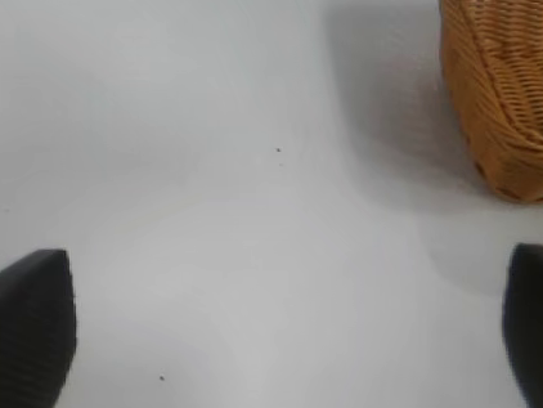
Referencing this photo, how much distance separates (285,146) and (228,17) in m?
0.137

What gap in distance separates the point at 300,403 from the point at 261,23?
29.9cm

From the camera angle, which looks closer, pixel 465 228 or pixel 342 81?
pixel 465 228

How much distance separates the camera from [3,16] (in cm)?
50.4

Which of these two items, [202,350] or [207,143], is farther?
[207,143]

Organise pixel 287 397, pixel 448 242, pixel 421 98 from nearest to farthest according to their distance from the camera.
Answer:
pixel 287 397, pixel 448 242, pixel 421 98

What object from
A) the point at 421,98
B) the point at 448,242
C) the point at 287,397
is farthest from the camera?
the point at 421,98

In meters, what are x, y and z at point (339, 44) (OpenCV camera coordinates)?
(0.053, -0.125, 0.514)

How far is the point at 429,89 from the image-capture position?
1.614ft

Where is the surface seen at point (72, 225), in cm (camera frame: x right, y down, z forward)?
(-11.8, 1.3, 40.5)

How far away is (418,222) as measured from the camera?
423 mm

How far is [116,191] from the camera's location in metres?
0.421

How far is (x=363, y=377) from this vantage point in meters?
0.362

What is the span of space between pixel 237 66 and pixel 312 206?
136 millimetres

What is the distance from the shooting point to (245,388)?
355 mm

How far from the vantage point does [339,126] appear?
0.465m

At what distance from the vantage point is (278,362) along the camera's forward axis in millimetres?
364

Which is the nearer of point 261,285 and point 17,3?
point 261,285

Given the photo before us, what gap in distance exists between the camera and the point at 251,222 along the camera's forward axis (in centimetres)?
41.5

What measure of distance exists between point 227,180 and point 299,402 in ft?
0.484

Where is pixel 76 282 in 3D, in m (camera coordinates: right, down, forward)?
(-0.109, 0.044, 0.384)

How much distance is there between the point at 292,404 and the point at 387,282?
92mm

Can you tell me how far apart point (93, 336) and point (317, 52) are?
268mm
